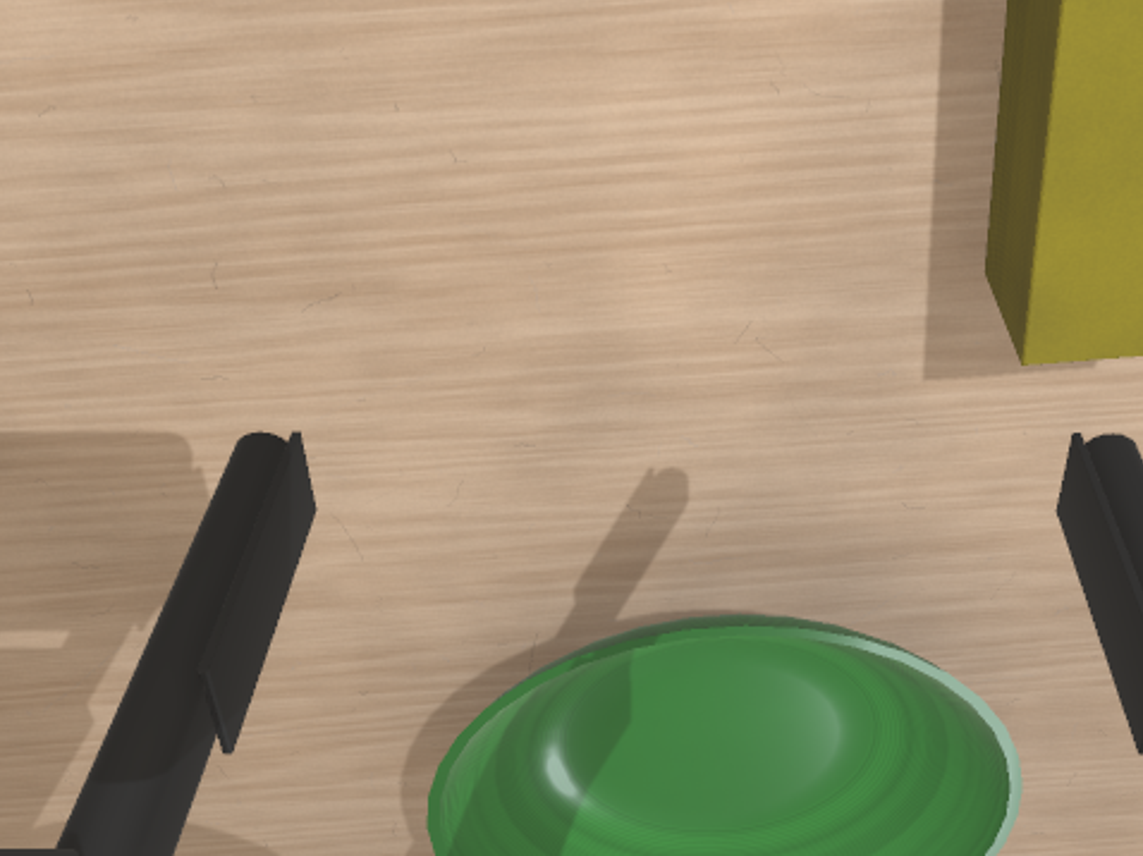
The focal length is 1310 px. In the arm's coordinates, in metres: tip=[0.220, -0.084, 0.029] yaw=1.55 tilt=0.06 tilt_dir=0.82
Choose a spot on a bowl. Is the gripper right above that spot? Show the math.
Bowl: at (730, 751)
Where the gripper would land: (660, 44)
Error right in the picture ~ 0.017 m
Error up in the picture ~ -0.203 m
Picture right, in the arm's axes = (cos(yaw), sin(yaw)) = (cos(1.55), sin(1.55)) = (0.021, 1.000)
Picture up, in the arm's axes = (-sin(yaw), cos(yaw)) = (-1.000, 0.021)
Move = error right * picture right + error up * picture up = 0.017 * (0.021, 1.000) + (-0.203) * (-1.000, 0.021) = (0.203, 0.013) m
New position = tip + move = (0.220, -0.084) + (0.203, 0.013) = (0.423, -0.071) m
Length of the move = sqrt(0.203**2 + 0.013**2) = 0.203 m
Lined up (within 0.02 m)? 0.203 >= 0.02, so no
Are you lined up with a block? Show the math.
Block: at (1139, 58)
Where the gripper would land: (660, 44)
Error right in the picture ~ 0.075 m
Error up in the picture ~ 0.011 m
Picture right, in the arm's axes = (cos(yaw), sin(yaw)) = (cos(1.55), sin(1.55)) = (0.021, 1.000)
Picture up, in the arm's axes = (-sin(yaw), cos(yaw)) = (-1.000, 0.021)
Move = error right * picture right + error up * picture up = 0.075 * (0.021, 1.000) + 0.011 * (-1.000, 0.021) = (-0.009, 0.075) m
New position = tip + move = (0.220, -0.084) + (-0.009, 0.075) = (0.211, -0.009) m
Length of the move = sqrt((-0.009)**2 + 0.075**2) = 0.076 m
Lined up (within 0.02 m)? 0.076 >= 0.02, so no
